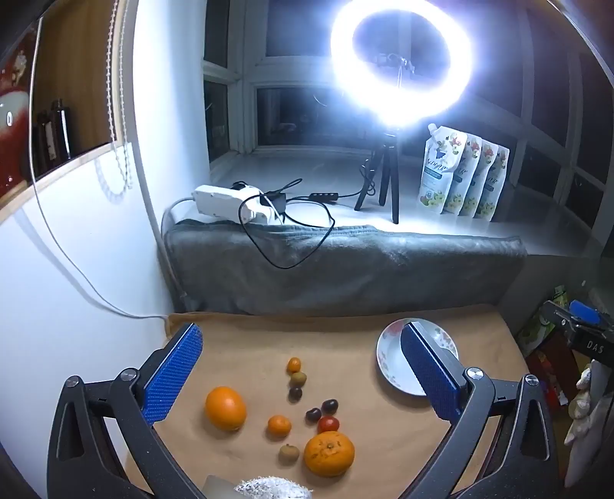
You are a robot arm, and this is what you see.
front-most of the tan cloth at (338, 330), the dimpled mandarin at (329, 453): the dimpled mandarin
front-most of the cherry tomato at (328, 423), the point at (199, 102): the cherry tomato at (328, 423)
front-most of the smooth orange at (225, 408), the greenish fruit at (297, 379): the smooth orange
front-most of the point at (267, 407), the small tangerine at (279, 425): the small tangerine at (279, 425)
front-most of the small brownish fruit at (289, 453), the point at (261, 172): the small brownish fruit at (289, 453)
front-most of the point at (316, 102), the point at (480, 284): the point at (480, 284)
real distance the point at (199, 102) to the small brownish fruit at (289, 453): 76 cm
